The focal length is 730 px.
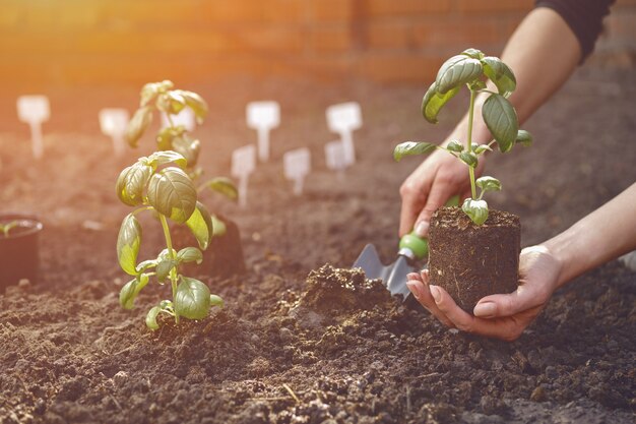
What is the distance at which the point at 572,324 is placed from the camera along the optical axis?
222cm

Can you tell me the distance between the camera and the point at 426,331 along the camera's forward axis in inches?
82.5

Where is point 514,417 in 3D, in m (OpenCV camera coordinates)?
(0.47, 0.49, 1.76)

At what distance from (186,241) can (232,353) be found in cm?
67

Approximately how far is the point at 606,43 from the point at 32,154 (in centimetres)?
412

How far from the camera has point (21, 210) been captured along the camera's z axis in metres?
3.79

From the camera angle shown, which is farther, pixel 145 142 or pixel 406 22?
pixel 406 22

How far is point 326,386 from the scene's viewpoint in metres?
1.80

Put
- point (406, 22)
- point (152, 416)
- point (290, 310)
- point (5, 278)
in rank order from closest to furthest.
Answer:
point (152, 416) → point (290, 310) → point (5, 278) → point (406, 22)

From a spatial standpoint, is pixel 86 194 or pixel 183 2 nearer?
pixel 86 194

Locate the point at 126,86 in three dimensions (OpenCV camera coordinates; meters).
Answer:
(-1.79, -1.17, 6.88)

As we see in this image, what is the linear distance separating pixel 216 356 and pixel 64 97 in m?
5.37

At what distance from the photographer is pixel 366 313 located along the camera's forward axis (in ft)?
6.85

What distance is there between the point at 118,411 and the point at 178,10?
5.49 meters

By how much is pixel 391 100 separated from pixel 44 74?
3.49 meters

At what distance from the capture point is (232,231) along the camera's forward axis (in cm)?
258

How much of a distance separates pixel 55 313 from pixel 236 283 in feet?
1.92

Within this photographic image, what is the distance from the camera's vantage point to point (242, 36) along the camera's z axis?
6527 mm

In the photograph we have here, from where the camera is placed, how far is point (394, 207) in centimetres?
381

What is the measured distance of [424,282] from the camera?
80.2 inches

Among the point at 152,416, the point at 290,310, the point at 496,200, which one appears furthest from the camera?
the point at 496,200

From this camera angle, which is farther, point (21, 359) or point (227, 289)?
point (227, 289)

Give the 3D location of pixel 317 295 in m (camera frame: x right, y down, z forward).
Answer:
(0.00, 0.25, 2.16)
